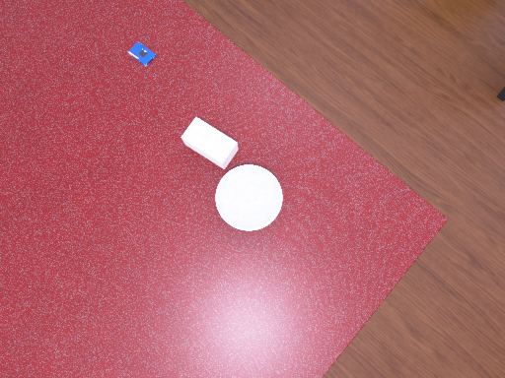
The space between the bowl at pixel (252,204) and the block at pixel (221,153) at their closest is 0.017 m.
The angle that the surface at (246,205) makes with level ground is 1 degree.
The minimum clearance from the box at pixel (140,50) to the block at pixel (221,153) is 0.179 m.
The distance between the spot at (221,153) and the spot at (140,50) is 0.304 m.
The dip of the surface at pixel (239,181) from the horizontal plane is 37 degrees.
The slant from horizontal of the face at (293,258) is 0 degrees.
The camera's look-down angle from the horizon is 79 degrees.
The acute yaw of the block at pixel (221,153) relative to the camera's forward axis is 57 degrees.
